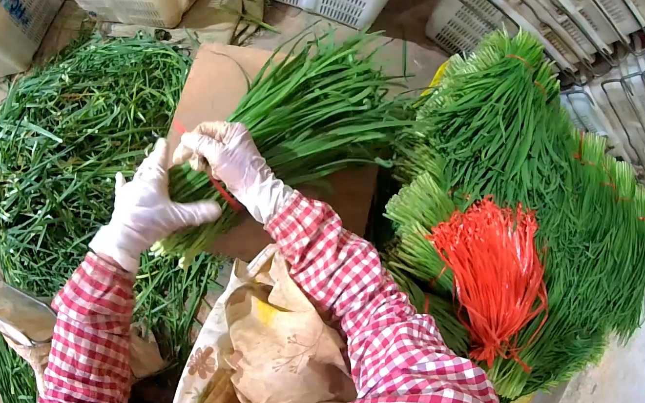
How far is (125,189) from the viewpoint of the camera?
29.8cm

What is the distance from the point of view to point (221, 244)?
0.432 m

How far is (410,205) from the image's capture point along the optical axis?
553 mm

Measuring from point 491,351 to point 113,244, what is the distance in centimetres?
72.7

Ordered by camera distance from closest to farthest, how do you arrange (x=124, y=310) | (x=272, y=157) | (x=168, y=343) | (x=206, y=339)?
1. (x=124, y=310)
2. (x=272, y=157)
3. (x=206, y=339)
4. (x=168, y=343)

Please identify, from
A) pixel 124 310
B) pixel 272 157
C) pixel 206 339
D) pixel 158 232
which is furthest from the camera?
pixel 206 339

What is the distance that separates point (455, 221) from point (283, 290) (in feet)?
1.181

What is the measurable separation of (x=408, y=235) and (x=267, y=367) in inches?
14.22

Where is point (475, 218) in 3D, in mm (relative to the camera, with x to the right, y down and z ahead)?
(296, 29, 526)

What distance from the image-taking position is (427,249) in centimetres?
53.6

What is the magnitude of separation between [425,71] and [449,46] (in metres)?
0.152

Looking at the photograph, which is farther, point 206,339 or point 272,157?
point 206,339

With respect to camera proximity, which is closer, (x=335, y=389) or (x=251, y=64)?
(x=335, y=389)

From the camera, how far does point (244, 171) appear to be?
11.84 inches

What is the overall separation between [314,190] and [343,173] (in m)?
0.114

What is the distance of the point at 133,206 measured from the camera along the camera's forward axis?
0.270 metres

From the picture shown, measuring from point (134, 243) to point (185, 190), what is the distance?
11.0 cm

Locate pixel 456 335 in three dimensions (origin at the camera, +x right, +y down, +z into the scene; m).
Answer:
(0.294, 0.282, 0.549)

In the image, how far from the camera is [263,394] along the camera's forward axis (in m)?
0.257

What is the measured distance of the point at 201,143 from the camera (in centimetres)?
29.1

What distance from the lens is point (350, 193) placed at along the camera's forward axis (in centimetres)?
59.7

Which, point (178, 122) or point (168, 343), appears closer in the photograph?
point (178, 122)

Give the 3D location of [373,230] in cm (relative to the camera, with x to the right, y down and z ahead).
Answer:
(11.4, 6.5, 66.2)
